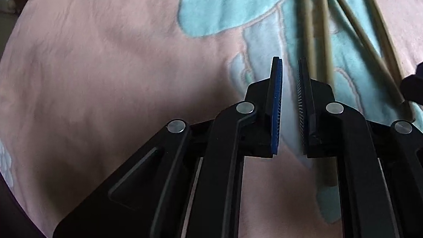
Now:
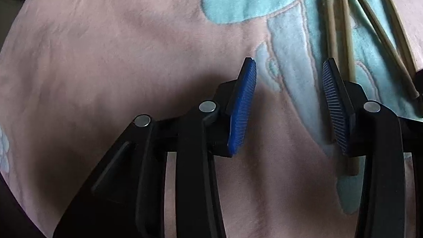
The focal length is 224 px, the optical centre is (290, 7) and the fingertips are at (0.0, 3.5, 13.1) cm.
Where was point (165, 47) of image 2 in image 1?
[144, 63]
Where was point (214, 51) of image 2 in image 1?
[190, 65]
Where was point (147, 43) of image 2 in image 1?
[128, 59]
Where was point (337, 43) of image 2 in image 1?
[315, 50]
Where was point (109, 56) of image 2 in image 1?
[94, 73]
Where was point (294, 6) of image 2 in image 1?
[271, 13]
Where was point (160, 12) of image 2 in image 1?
[138, 27]
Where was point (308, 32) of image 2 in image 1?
[285, 40]
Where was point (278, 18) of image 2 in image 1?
[254, 28]
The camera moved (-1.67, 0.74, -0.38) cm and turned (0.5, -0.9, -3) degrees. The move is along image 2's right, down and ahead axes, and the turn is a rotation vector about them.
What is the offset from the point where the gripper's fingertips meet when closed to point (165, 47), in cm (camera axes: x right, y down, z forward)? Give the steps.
In image 1: (144, 63)
Lens distortion: too large to triangulate
Depth ≈ 13.4 cm
Right of the camera ≈ -8.5 cm
Down from the camera ≈ 2.7 cm
From the fingertips = (right, down, depth) − fingertips = (-8.5, 2.7, 13.4) − (0.0, 3.5, 13.1) = (-8.5, -0.8, 0.3) cm
If I closed now, would that point be between the fingertips? no
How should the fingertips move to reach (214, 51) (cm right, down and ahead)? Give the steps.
In image 1: (190, 65)
Lens distortion: too large to triangulate
Depth ≈ 14.4 cm
Right of the camera ≈ -5.1 cm
Down from the camera ≈ 3.0 cm
From the fingertips = (right, down, depth) − fingertips = (-5.1, 3.0, 14.4) − (0.0, 3.5, 13.1) = (-5.1, -0.5, 1.3) cm
If I closed now, would that point be between the fingertips? no
